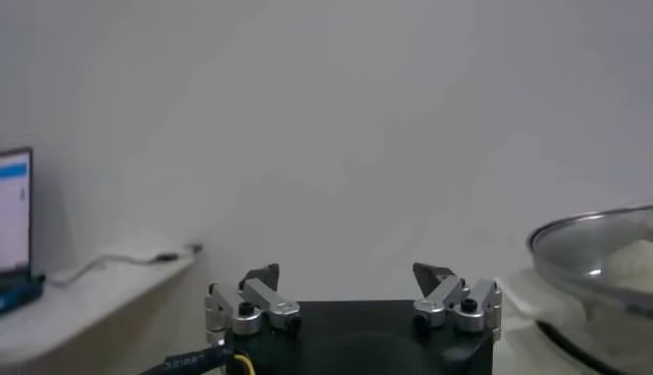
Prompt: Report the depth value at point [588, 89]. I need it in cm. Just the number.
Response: 57.6

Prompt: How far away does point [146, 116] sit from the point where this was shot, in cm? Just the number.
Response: 65.2

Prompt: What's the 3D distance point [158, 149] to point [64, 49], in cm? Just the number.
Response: 27.3

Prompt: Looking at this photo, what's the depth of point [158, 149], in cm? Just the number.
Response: 65.6

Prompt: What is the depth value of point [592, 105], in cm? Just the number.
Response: 57.8

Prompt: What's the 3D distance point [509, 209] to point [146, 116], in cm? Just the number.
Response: 71.2

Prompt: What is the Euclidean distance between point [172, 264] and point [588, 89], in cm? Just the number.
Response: 79.0

